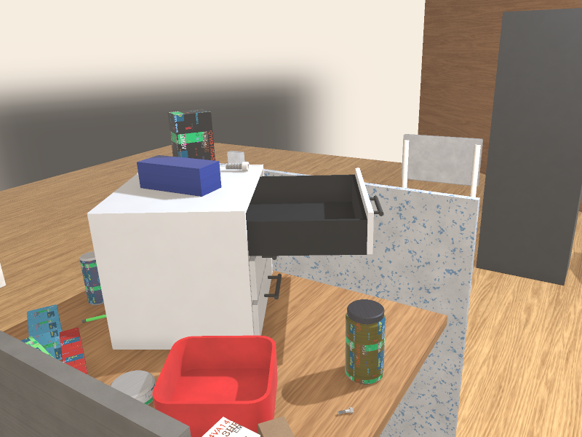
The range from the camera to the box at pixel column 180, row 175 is 1.096m.
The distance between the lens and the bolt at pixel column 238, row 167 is 1.271m.
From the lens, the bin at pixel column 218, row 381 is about 0.999m away.
